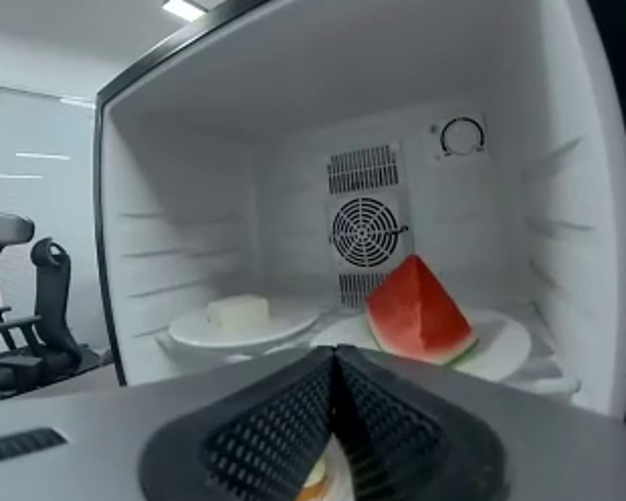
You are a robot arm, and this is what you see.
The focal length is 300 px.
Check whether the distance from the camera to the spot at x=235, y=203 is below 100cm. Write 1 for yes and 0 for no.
1
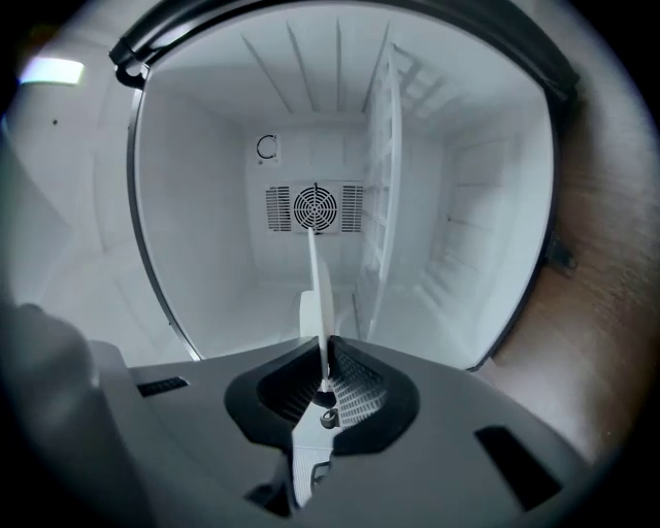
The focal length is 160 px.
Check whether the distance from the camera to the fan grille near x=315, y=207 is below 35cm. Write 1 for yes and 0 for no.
1
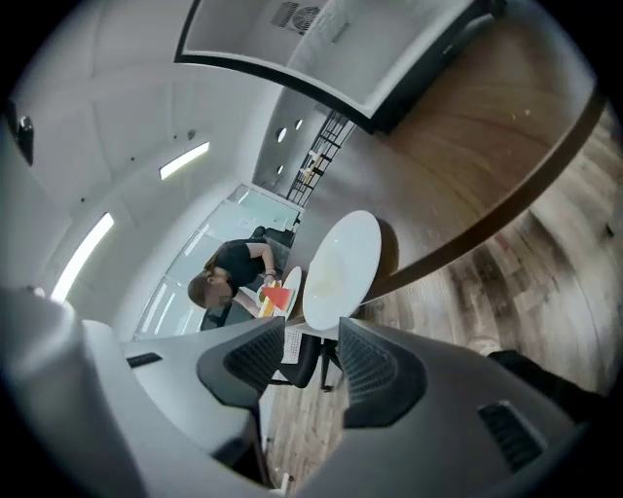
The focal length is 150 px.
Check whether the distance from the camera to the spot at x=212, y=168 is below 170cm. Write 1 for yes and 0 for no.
0
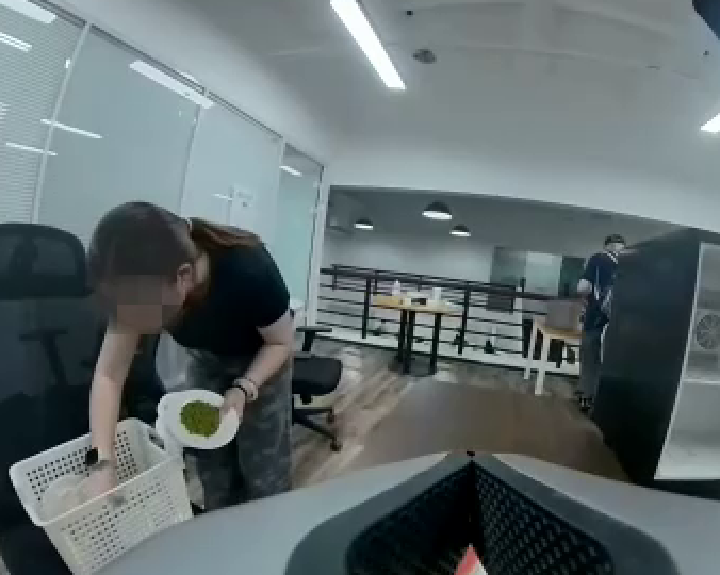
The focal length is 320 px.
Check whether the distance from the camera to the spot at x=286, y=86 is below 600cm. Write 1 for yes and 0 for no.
1
